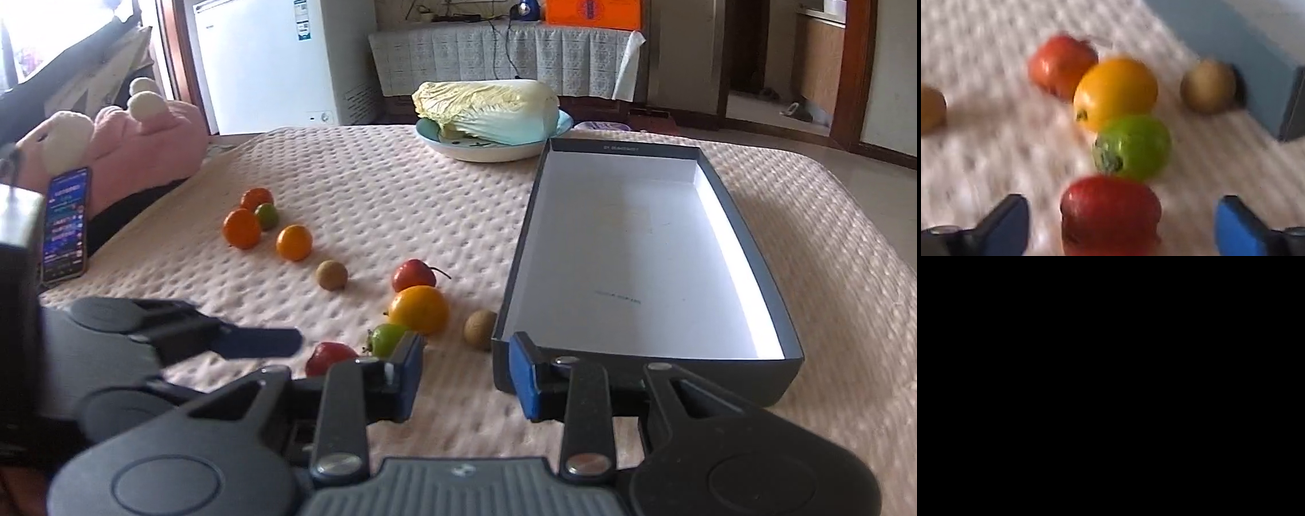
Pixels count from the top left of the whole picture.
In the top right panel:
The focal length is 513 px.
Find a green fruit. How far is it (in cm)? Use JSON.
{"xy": [1133, 148], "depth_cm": 19.1}
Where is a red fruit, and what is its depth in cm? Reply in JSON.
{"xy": [1112, 223], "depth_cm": 14.0}
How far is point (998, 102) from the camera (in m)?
0.244
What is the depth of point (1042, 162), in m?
0.214
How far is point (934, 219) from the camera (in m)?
0.187
